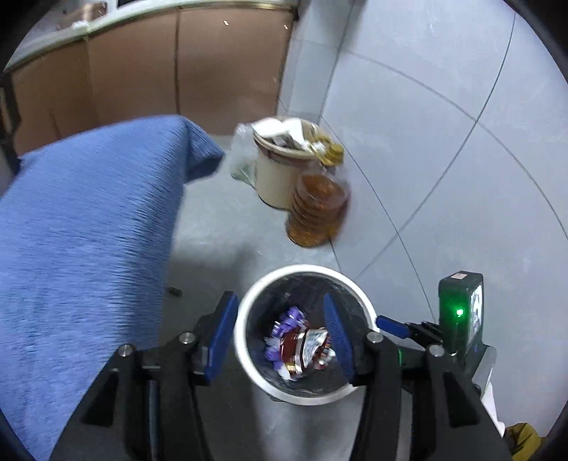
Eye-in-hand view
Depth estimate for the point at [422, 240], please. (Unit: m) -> 0.36 m
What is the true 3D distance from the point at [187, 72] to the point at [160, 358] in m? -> 0.98 m
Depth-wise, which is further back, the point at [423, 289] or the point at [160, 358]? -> The point at [423, 289]
